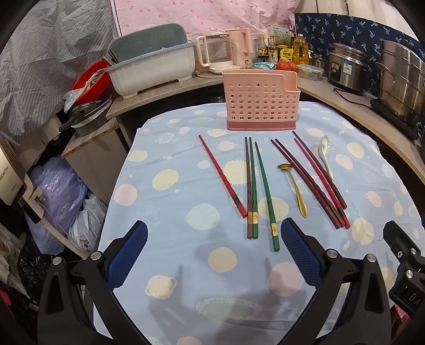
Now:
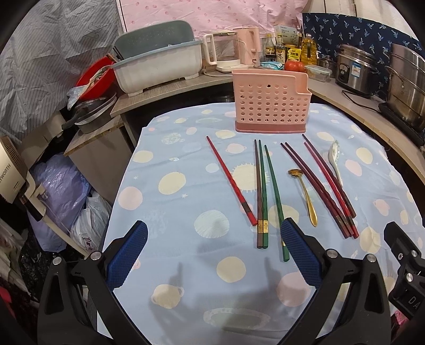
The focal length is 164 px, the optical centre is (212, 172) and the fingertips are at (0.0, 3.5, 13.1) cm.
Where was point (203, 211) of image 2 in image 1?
[195, 205]
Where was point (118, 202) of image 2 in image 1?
[114, 198]
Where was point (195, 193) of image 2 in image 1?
[187, 188]
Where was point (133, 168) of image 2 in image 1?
[128, 167]
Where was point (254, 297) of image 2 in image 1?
[246, 287]
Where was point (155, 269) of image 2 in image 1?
[149, 261]
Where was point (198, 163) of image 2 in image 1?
[190, 160]
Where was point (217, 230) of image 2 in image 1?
[208, 222]
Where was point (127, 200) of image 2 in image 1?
[123, 197]
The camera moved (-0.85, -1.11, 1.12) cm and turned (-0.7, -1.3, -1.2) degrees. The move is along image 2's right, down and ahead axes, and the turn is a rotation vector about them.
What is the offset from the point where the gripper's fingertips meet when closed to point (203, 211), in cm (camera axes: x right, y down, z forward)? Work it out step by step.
Match in image 1: (195, 205)
Lens distortion: small
With the camera's turn undone = (195, 205) rotated by (0.7, 1.3, 1.2) degrees = (198, 203)
Parallax in y = 203 - 211 = -8 px, too small to triangulate
Estimated depth ≈ 24.0 cm
Right of the camera ≈ -1.4 cm
Down from the camera ≈ 5.9 cm
Offset = (right, down, depth) - fingertips = (-1.4, 5.9, 24.0) - (0.0, 3.5, 13.1) = (-1.4, 2.4, 10.9) cm
Between the fingers? no
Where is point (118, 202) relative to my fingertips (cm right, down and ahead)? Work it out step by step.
Match in image 1: (114, 198)
Lens distortion: too large to triangulate
Estimated depth ≈ 25.6 cm
Right of the camera ≈ -17.0 cm
Down from the camera ≈ 5.4 cm
Offset = (right, down, depth) - fingertips = (-17.0, 5.4, 25.6) - (0.0, 3.5, 13.1) = (-17.0, 1.9, 12.5) cm
Between the fingers? no
